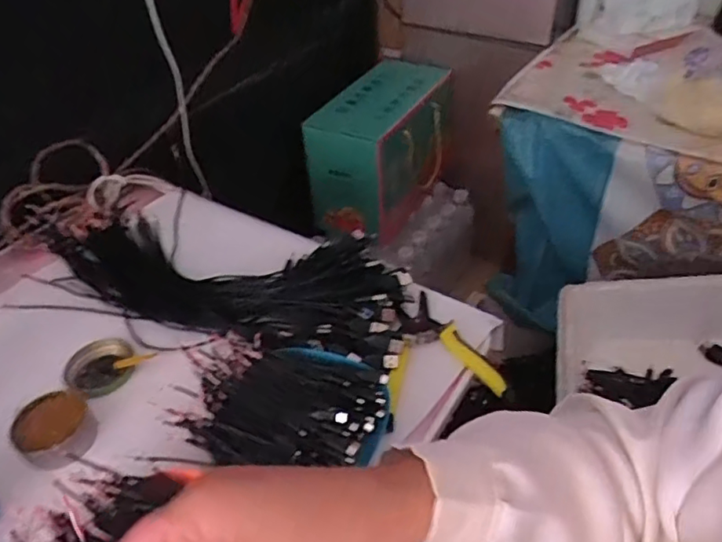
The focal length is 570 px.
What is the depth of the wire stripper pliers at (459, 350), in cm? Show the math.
Opposite edges: (397, 310), (504, 394)
Actual span across the line of sight ~ 13.3 cm
Apparent span = sqrt((504 - 397)**2 + (394 - 310)**2) = 136 px
Distance from the camera = focal length * actual span / apparent span = 570 * 13.3 / 136 = 55.7 cm
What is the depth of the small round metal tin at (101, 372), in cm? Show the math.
Opposite edges: (63, 369), (134, 368)
Actual span across the line of sight ~ 7.1 cm
Apparent span = sqrt((134 - 63)**2 + (369 - 368)**2) = 71 px
Distance from the camera = focal length * actual span / apparent span = 570 * 7.1 / 71 = 57.0 cm
